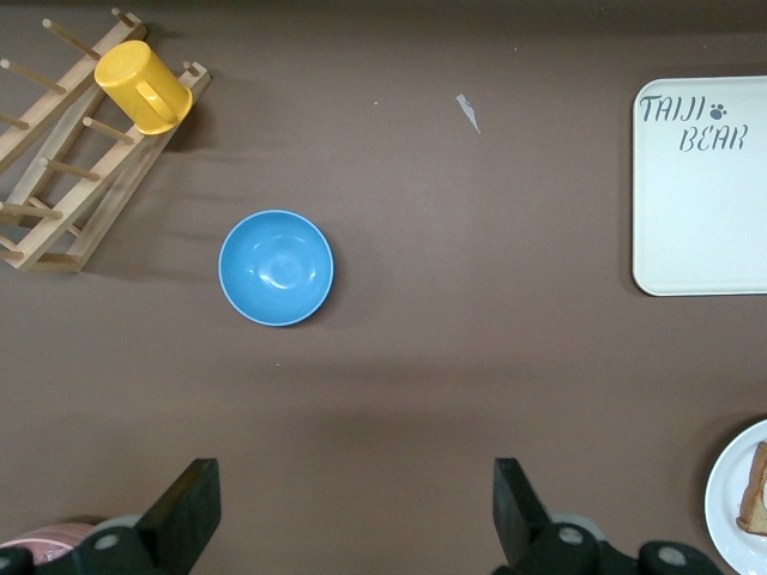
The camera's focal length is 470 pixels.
Would you say the blue bowl at 276,260 is left or right of the gripper?
Options: right | left
left
Would moving the gripper 700 mm in its pointing direction leave it still before the blue bowl at 276,260?
Options: No | Yes
No
As viewed from the wrist camera, by how much is the blue bowl at 276,260 above or below the gripper's line?
Options: 66 mm up | 66 mm down
66 mm up
